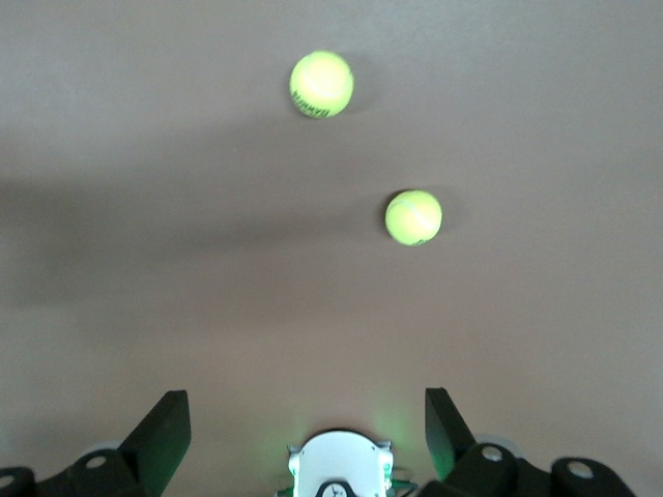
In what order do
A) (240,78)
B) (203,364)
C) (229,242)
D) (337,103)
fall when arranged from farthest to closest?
1. (203,364)
2. (229,242)
3. (240,78)
4. (337,103)

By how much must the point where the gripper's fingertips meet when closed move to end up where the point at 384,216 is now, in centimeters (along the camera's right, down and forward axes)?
(7.8, -10.4, 36.8)

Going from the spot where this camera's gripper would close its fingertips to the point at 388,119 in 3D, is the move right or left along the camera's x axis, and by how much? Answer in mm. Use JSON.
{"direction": "right", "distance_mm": 77}

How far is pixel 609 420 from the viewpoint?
2.205 feet

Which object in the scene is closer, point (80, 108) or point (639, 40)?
point (639, 40)

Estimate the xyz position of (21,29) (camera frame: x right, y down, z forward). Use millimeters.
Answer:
(-353, -249, 450)

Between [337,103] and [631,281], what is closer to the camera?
[337,103]

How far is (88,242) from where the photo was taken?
55.9 cm

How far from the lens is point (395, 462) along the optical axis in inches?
28.69

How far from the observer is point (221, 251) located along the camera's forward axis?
0.559 meters

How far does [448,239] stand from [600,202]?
0.198 m

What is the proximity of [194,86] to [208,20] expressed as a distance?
73 millimetres

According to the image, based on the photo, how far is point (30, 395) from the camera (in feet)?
2.249

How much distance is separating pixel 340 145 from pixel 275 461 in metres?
0.587

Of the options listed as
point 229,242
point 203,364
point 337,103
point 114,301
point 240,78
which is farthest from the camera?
point 203,364

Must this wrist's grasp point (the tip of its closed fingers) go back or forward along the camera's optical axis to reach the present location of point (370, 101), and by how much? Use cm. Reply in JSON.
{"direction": "forward", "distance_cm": 30.9}

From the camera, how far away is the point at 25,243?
0.562 metres

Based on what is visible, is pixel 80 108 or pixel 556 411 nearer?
pixel 80 108

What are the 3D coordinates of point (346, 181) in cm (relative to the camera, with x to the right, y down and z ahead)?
(1.6, -8.8, 51.4)

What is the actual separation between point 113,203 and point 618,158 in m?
0.651

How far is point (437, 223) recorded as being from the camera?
1.572 ft

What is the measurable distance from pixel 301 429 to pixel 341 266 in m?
0.328

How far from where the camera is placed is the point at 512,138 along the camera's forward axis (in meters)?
0.484

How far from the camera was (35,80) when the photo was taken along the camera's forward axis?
18.56 inches

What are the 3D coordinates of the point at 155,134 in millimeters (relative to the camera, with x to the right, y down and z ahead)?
(-221, -144, 494)

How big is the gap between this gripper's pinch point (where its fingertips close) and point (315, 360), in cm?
48.7

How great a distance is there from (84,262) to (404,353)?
0.494 meters
